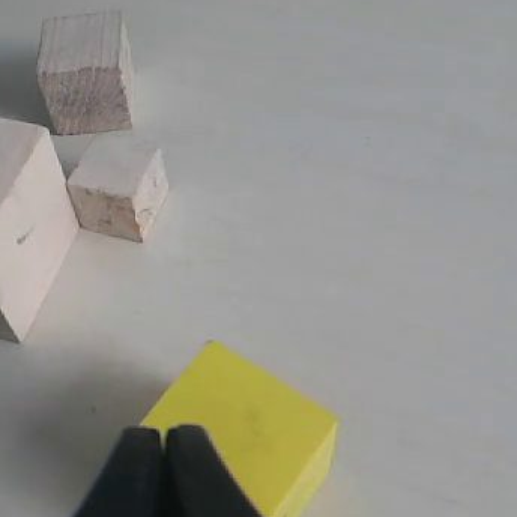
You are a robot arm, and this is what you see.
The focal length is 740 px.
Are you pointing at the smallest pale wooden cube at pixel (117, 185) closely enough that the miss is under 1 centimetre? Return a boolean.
False
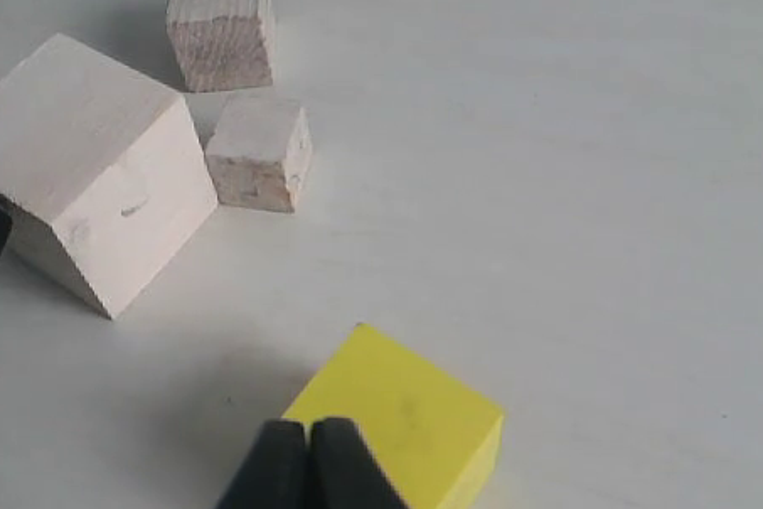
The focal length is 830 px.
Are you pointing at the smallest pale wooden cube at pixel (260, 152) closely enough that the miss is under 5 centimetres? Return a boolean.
True
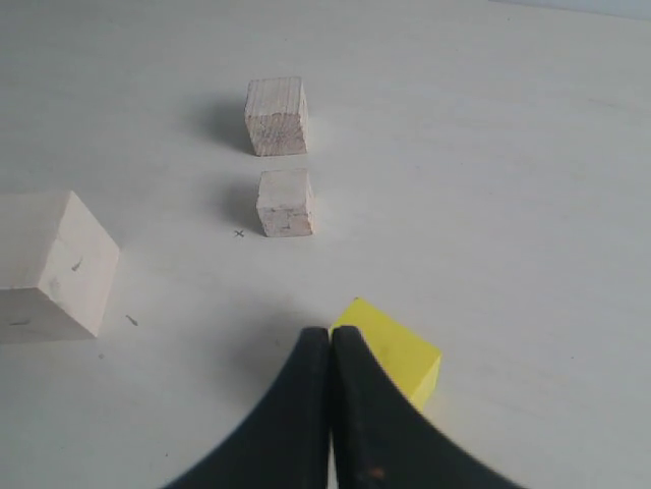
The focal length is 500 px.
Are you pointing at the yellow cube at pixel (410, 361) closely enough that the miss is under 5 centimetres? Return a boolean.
False
